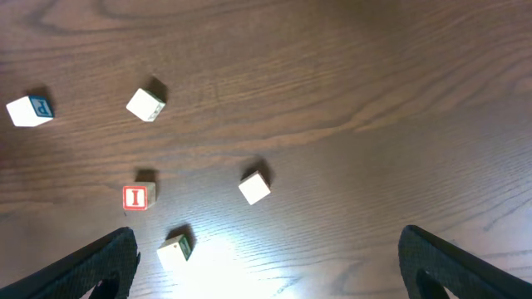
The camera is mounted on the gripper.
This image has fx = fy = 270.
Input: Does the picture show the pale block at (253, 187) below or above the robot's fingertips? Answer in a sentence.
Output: The pale block at (253, 187) appears above the robot's fingertips in the picture.
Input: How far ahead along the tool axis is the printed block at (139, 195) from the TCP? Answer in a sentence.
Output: The printed block at (139, 195) is 212 millimetres ahead.
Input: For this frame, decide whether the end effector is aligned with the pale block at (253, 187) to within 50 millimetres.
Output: no
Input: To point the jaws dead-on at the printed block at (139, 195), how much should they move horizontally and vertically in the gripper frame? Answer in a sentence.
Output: Move the gripper 159 millimetres left and 125 millimetres down.
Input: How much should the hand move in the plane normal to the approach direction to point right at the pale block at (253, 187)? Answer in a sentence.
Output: In gripper coordinates, pointing the fingers straight at the pale block at (253, 187) calls for a shift of 14 millimetres left and 116 millimetres down.
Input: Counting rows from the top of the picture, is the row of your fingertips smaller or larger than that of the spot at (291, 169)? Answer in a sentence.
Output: The row number is larger for the fingertips.
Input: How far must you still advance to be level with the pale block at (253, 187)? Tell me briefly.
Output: The pale block at (253, 187): 219 millimetres.
